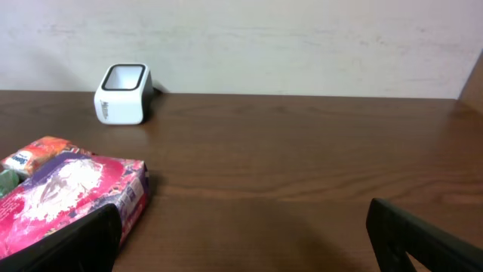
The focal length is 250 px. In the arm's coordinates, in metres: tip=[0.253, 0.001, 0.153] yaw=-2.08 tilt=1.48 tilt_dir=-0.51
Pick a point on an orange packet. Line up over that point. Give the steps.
Orange packet: pixel (24, 162)
Going straight down, the gripper lands: below the picture
Gap right in the picture ≈ -0.287 m
Gap up in the picture ≈ 0.197 m
Picture right, in the arm's axes = (cos(yaw), sin(yaw)) = (cos(-2.08), sin(-2.08)) = (-0.487, -0.873)
Picture up, in the arm's axes = (-sin(yaw), cos(yaw)) = (0.873, -0.487)
Move = gap right × picture right + gap up × picture up = -0.287 × (-0.487, -0.873) + 0.197 × (0.873, -0.487) = (0.312, 0.155) m
Target = tip + move = (0.253, 0.001) + (0.312, 0.155) = (0.565, 0.156) m
Distance to move = √(0.312² + 0.155²) = 0.348 m
Lined up to begin with (within 0.02 m)? 0.348 ≥ 0.02, so no
